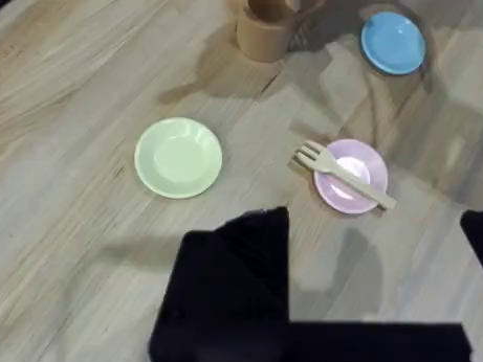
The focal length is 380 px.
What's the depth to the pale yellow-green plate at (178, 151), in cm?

about 36.6 centimeters

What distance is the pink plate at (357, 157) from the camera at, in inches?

about 15.8 inches

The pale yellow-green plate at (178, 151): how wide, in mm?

about 78 millimeters

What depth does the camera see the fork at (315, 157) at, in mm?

about 380 millimeters

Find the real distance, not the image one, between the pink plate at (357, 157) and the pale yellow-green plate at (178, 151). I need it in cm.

about 18.1 centimeters

